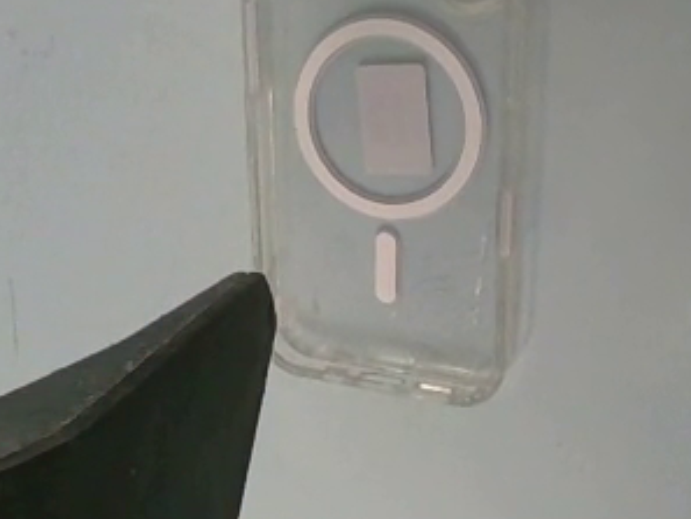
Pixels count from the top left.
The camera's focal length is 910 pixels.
Say how far the surface at (482, 240) is from the phone case located at (392, 159). [cm] Roughly is fine. Format: JSON
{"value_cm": 3}
Distance from the surface at (15, 240) to the surface at (54, 205) (cm)? Roughly is fine. Format: JSON
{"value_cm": 2}
Quick one: depth of the phone case located at (392, 159) (cm)? Roughly is fine. Format: JSON
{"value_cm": 25}
Distance from camera to the surface at (77, 182) minus distance to the surface at (536, 84): what is it (cm)? Roughly is fine. Format: JSON
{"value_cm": 8}
From where this photo was taken, how far away is the surface at (482, 240) (cm)? Roughly is fine. Format: JSON
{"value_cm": 25}
Give me the depth of the surface at (536, 264). [cm] Roughly is fine. Format: JSON
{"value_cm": 24}
